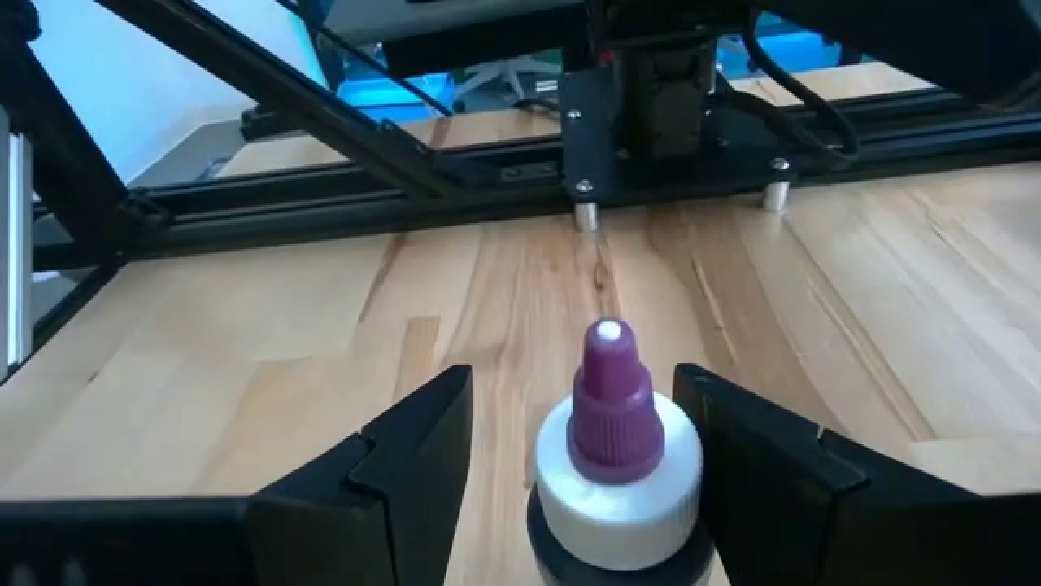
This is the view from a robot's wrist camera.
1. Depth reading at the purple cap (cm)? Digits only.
8.2
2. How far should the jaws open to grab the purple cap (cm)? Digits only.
1.2
